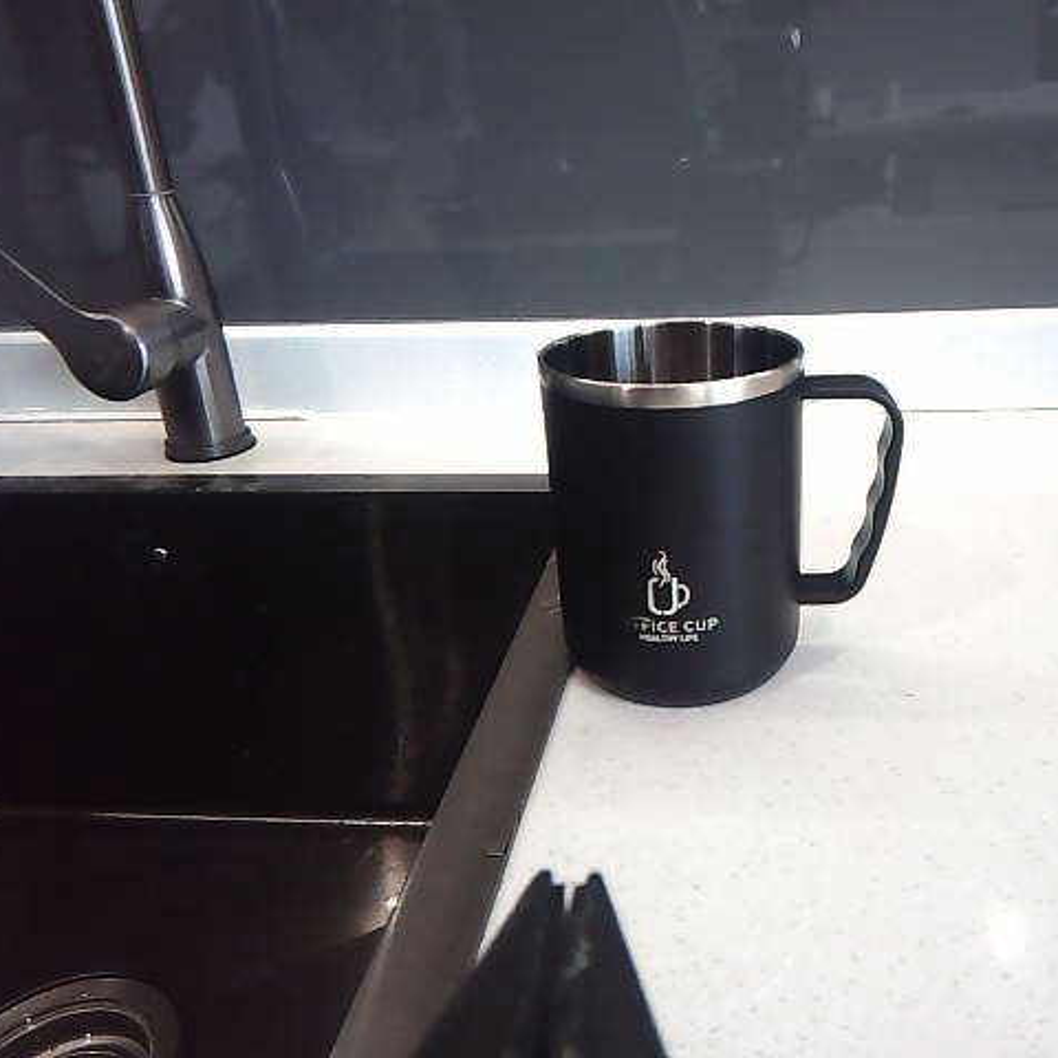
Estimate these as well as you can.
Looking at the mug near 675,519, how wide is it? Round it.

approximately 11 cm

Estimate the true distance between the faucet near 173,289 and the mug near 675,519. Round it.

approximately 38 cm

Which one is closer up, the faucet near 173,289 or the mug near 675,519?

the mug

